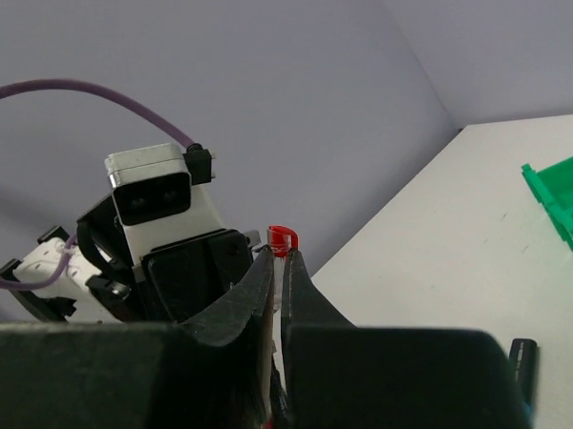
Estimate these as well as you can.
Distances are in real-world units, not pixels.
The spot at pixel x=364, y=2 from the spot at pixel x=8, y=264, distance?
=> 32.4 in.
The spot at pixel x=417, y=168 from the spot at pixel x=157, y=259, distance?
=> 32.5 in.
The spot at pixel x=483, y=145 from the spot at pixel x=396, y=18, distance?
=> 13.7 in.
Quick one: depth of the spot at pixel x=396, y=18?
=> 32.9 in.
